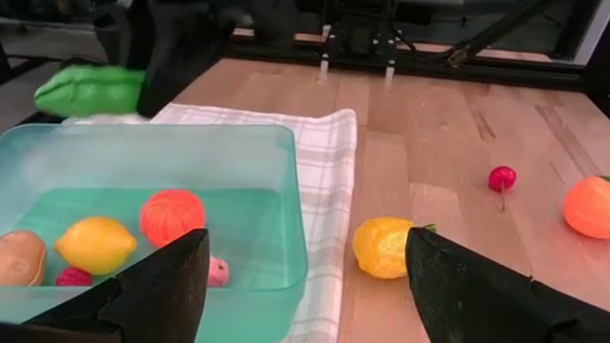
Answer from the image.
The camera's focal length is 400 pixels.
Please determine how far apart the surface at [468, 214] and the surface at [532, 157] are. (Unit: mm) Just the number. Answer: 154
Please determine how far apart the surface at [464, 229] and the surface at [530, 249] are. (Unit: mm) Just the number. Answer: 53
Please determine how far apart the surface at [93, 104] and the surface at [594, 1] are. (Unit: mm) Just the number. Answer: 743
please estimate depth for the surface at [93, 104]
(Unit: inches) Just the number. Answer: 9.8
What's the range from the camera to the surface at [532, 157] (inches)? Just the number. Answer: 18.9
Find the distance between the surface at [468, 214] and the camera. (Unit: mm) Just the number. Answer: 387
